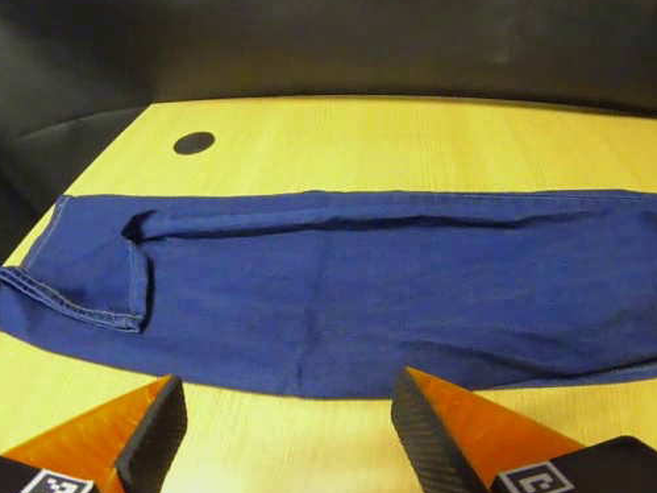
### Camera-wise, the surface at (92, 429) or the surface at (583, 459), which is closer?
It looks like the surface at (583, 459) is nearer.

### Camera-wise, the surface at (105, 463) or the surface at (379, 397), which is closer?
It looks like the surface at (105, 463) is nearer.

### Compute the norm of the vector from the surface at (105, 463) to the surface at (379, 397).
Around 20.0 cm, point to point.

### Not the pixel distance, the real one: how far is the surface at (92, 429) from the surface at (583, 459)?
My estimate is 12.3 cm.

